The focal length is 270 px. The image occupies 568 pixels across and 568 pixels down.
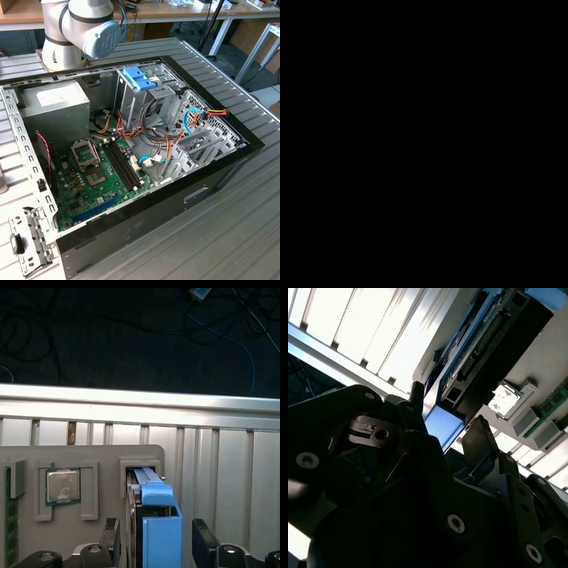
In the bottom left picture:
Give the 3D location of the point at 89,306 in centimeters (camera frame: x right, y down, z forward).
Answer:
(-21.3, -50.9, 112.8)

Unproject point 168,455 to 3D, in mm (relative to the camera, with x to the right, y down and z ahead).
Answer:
(32, 30, 299)

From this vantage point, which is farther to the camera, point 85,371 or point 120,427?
point 85,371

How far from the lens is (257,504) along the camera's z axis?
30.2 centimetres

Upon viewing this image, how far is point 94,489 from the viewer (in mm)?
278

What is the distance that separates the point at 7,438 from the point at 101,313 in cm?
97.2

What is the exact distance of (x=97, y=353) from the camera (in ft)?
3.695

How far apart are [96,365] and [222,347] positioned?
0.542 m

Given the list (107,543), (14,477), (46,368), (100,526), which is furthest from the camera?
(46,368)

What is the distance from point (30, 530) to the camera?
0.283 metres

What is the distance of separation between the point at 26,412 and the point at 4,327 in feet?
3.333

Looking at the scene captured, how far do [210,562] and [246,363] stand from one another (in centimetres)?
117.6

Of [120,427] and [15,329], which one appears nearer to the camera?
[120,427]

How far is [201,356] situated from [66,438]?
97.1 centimetres

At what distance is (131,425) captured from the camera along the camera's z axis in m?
0.299

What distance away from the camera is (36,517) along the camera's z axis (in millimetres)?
273

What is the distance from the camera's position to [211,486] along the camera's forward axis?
30.1 centimetres

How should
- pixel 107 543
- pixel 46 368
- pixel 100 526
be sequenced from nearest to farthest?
pixel 107 543 → pixel 100 526 → pixel 46 368

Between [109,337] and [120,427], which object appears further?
[109,337]

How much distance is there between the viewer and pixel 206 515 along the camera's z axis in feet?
0.980

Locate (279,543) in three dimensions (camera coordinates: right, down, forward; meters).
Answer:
(0.156, 0.129, 0.301)

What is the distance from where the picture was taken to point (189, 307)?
45.11 inches

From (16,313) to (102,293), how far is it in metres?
0.370
